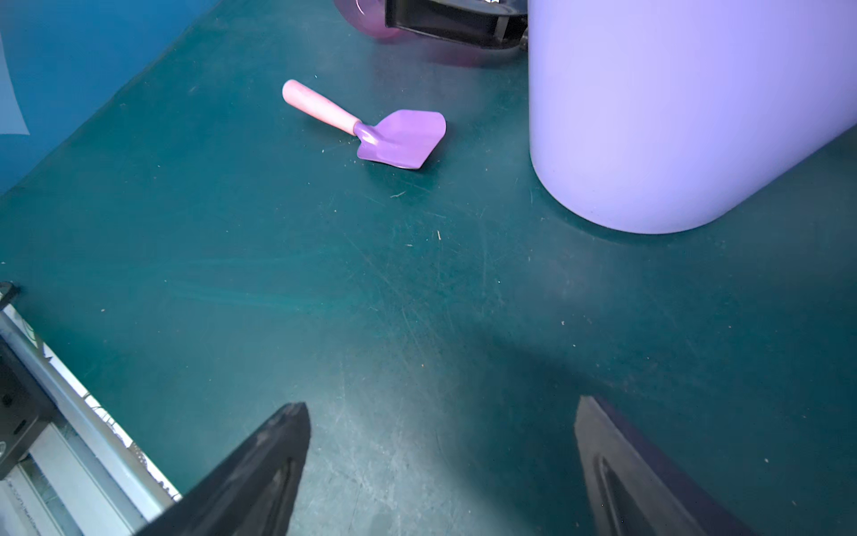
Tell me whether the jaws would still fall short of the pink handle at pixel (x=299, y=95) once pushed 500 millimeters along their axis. no
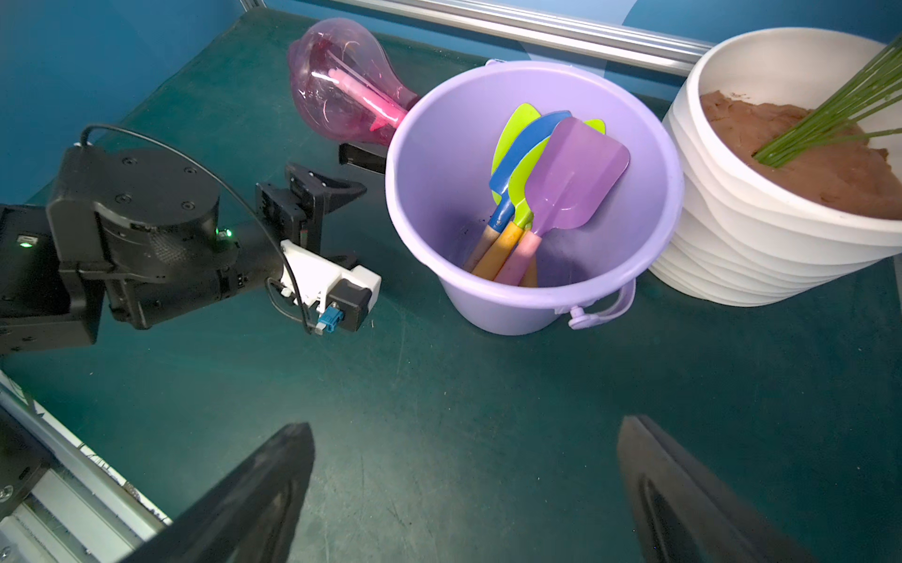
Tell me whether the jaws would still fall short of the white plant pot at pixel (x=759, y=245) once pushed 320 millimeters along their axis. no
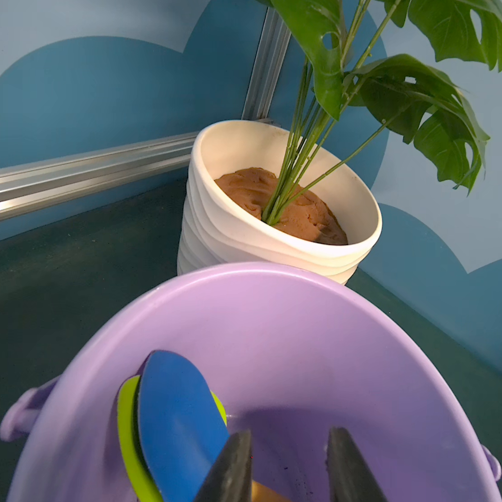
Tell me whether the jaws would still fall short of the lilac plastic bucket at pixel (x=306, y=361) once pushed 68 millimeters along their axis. yes
